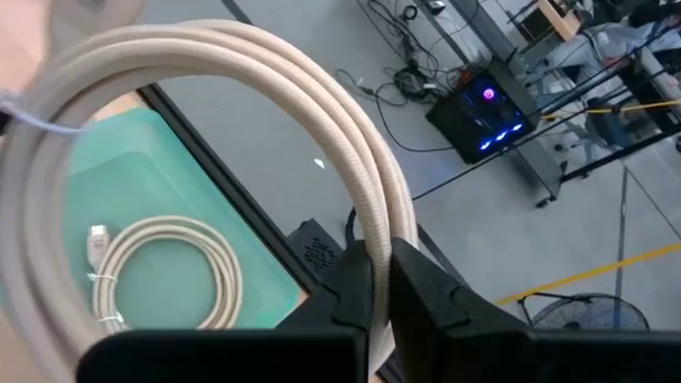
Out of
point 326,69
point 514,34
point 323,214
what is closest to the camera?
point 323,214

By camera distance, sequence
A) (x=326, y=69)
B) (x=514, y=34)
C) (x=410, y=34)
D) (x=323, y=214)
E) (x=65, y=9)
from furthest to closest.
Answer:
(x=410, y=34), (x=514, y=34), (x=326, y=69), (x=323, y=214), (x=65, y=9)

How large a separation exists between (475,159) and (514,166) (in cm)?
60.0

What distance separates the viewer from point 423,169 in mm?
2160

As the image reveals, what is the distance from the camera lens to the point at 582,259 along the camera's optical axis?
278.2 centimetres

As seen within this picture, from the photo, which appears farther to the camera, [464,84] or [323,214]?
[464,84]

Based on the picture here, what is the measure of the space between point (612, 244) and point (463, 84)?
2.21m

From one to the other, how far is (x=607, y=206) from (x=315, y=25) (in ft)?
10.48

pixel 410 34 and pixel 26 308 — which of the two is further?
pixel 410 34

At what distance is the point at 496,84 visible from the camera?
2115 millimetres

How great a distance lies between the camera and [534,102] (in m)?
2.20

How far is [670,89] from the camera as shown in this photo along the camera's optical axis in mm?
2154

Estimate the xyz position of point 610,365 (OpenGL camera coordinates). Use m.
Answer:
(0.026, -0.017, -0.035)

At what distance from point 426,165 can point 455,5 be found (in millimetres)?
1038

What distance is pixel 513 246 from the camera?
233.4cm

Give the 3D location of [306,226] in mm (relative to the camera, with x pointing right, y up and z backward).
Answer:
(-78, -81, -831)

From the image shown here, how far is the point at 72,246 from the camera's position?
1.106ft

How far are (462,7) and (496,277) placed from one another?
1656 millimetres

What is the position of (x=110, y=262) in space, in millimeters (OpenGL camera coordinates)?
(-212, -65, -329)

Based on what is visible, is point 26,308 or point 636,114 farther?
point 636,114

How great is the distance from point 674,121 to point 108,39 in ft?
10.01

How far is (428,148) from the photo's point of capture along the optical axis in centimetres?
227.8

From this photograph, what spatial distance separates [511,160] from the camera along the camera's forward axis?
2820 mm
